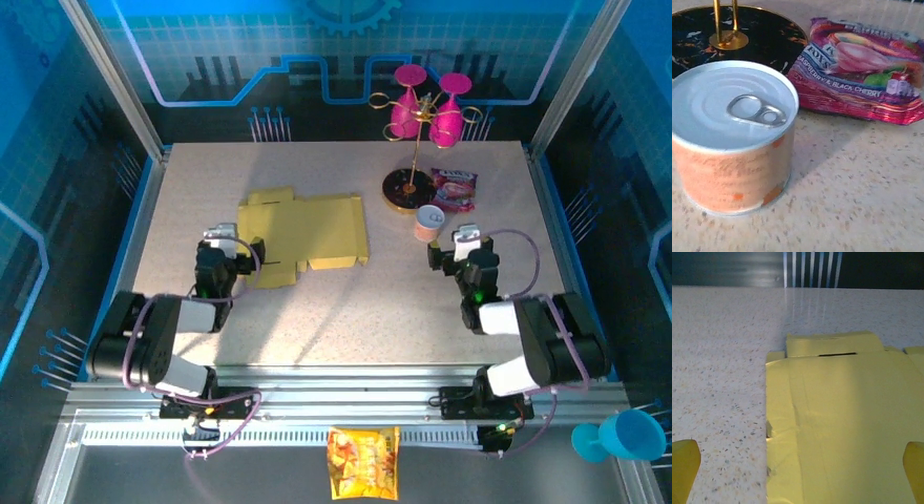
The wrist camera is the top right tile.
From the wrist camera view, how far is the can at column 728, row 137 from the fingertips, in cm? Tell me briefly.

My estimate: 7.5 cm.

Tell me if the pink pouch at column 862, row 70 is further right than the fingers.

Yep

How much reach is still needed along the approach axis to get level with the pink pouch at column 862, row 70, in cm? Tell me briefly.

Roughly 18.1 cm.

